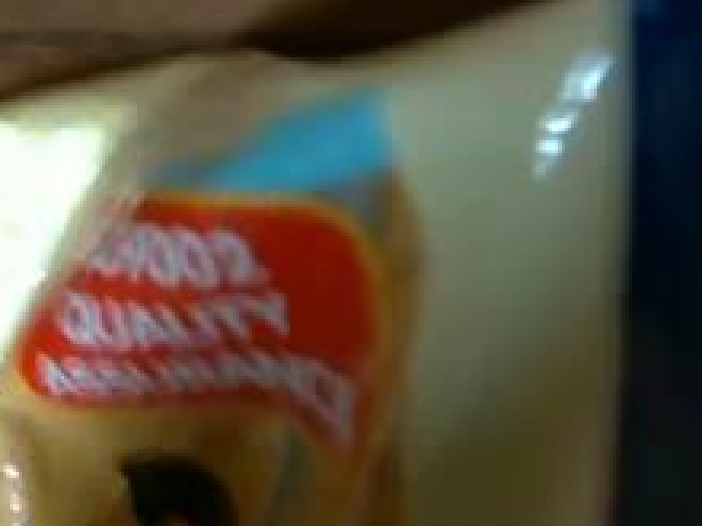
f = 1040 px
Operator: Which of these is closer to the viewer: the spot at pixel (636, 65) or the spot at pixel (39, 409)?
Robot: the spot at pixel (636, 65)
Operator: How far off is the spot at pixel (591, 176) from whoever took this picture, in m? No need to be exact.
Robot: ~0.08m
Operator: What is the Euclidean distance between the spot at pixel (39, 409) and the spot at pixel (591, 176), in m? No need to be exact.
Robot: ~0.05m
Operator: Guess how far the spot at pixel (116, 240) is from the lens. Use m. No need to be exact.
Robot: ~0.09m
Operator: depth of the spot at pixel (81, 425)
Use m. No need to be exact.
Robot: ~0.09m
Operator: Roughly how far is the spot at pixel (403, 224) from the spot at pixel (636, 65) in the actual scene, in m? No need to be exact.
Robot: ~0.02m
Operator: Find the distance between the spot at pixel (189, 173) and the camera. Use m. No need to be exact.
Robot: ~0.08m
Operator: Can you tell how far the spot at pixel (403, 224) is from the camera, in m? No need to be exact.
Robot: ~0.08m
